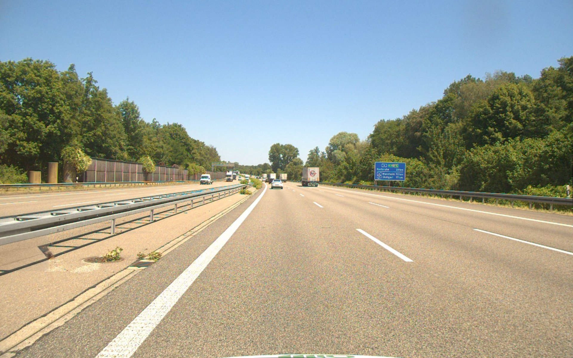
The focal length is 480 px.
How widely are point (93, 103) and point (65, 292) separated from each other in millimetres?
67821

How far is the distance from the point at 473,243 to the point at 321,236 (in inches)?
150

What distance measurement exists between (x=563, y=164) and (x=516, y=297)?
28.4 metres

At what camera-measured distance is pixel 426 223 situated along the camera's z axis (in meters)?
17.1

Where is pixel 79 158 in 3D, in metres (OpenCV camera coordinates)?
(-24.76, -1.95, 56.33)

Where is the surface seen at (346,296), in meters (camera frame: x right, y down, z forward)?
(0.74, 1.52, 6.36)

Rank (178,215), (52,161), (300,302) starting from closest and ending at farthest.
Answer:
(300,302), (178,215), (52,161)

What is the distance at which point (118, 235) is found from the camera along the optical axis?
499 inches

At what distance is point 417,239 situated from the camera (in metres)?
12.3

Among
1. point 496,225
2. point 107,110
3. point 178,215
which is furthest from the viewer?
point 107,110

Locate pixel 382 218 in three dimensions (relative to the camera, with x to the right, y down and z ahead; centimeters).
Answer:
(356, 159, 1882)

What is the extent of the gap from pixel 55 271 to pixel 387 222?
12.0m

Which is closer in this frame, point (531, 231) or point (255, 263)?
point (255, 263)

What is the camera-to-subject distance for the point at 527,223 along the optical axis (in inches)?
664

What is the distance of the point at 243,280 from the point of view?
24.1ft

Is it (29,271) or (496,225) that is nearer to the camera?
(29,271)

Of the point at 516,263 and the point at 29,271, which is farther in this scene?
the point at 516,263

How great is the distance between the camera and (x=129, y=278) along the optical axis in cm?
746

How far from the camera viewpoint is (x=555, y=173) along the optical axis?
29978mm

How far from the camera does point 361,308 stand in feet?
19.1

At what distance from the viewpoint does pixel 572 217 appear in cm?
1955

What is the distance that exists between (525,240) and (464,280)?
229 inches

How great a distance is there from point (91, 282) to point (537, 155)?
32.9 metres
